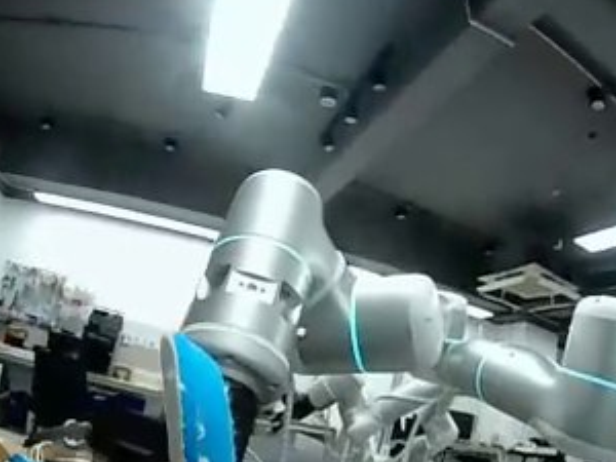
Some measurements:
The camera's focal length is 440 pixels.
Comparing the point at (56, 44) with the point at (382, 231), the nearer to the camera is the point at (56, 44).
Comparing how far the point at (440, 177) and the point at (138, 64) are from the camera, the nearer is the point at (138, 64).
Between the point at (530, 306) and the point at (549, 165), the one that lies farther from the camera is the point at (530, 306).
The range from the camera to the point at (243, 206) is 0.4 metres.
The vector from the point at (138, 64) to the point at (382, 231) has a length of 3.3 metres.
In the real scene, the point at (243, 206) and the point at (530, 306) are separated by 6.3 metres, point to point.
